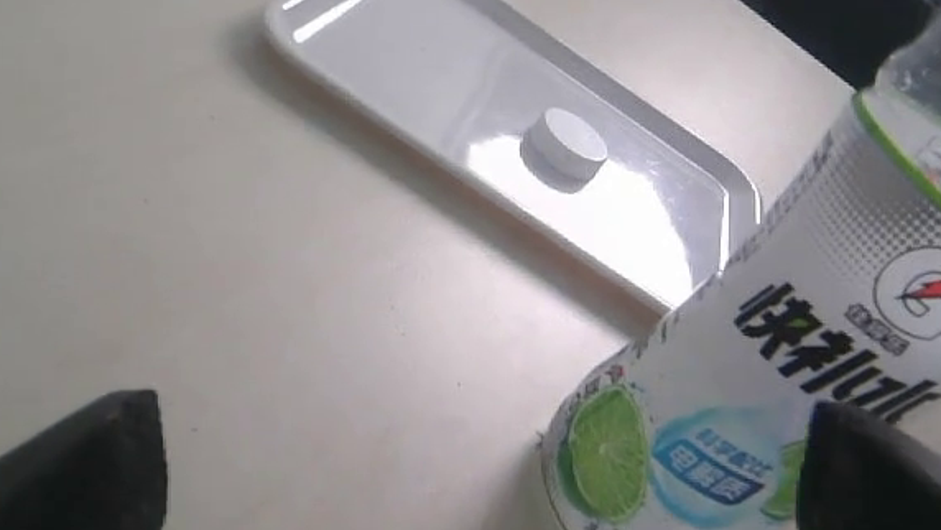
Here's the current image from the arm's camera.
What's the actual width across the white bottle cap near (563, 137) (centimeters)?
3.7
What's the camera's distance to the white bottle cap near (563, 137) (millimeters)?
384
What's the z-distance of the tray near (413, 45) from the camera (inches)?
15.9
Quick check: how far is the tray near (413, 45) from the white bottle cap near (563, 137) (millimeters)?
90
